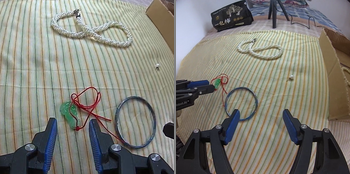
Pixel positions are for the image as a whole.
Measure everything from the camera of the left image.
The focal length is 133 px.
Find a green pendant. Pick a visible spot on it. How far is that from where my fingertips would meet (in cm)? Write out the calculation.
Where the fingertips would meet: pixel (72, 123), depth ≈ 13.1 cm
Green pendant: pixel (68, 113), depth ≈ 14.2 cm
Forward = object depth - fingertip depth = 14.2 - 13.1 = 1.1 cm
Right of the fingertips ≈ -0.3 cm
Down from the fingertips ≈ -0.8 cm
Total distance = √(forward² + right² + down²) = √(1.1² + (-0.3)² + (-0.8)²) = 1.4 cm
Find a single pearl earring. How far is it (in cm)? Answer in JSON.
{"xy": [157, 66], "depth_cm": 19.8}
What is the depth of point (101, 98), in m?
0.155
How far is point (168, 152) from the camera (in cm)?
14.4
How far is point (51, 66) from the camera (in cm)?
16.0
